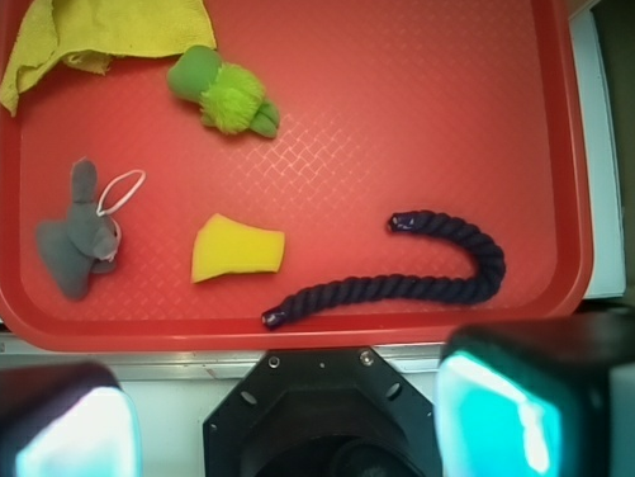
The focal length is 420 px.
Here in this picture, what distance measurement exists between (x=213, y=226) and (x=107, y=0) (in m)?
0.169

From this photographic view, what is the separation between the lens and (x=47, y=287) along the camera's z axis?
0.259m

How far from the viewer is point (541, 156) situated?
295mm

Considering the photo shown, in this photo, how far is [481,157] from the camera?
29.1 centimetres

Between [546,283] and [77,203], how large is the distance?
1.041 ft

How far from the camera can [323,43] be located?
0.284 m

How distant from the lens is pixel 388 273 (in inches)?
10.94

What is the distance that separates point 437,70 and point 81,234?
0.261m

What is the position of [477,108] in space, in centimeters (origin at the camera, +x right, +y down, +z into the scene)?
(11.1, -9.0, 29.3)

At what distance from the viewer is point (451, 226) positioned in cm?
27.5

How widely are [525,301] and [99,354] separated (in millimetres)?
286

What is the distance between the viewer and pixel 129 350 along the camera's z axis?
25.0cm

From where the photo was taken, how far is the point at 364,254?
0.911 feet

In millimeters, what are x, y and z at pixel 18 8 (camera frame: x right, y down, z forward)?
(-206, -160, 259)

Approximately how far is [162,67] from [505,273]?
0.874 feet

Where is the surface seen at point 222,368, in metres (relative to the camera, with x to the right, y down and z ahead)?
(-0.062, 0.086, 0.271)

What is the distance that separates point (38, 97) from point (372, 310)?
0.267 metres

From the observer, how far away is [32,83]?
9.90 inches
